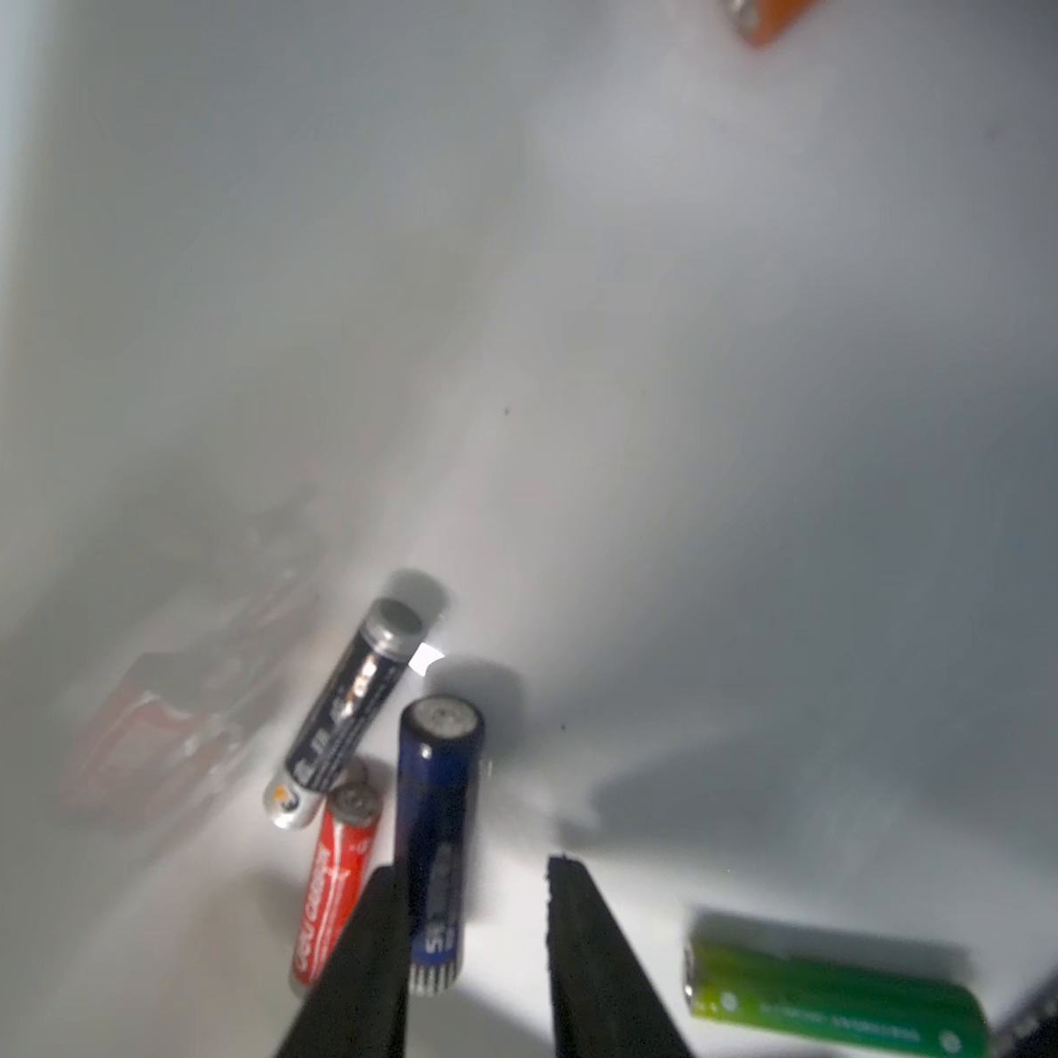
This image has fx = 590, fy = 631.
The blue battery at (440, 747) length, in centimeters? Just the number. 5.0
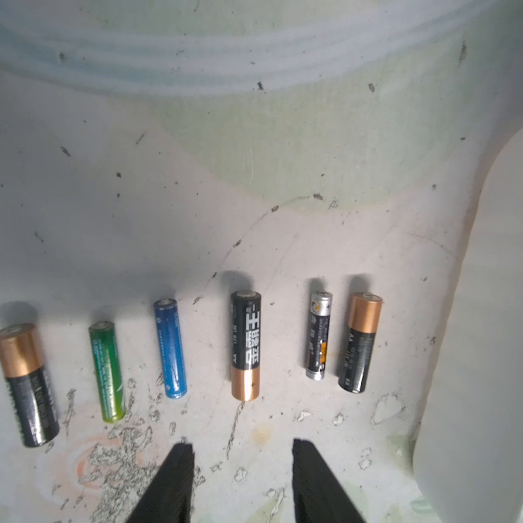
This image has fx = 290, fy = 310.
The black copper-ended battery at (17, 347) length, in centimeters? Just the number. 4.9
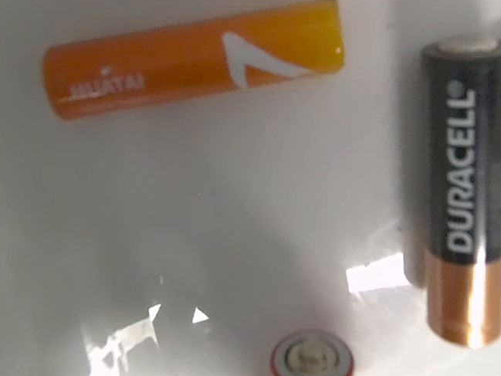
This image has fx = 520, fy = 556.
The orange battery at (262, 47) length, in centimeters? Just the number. 4.4
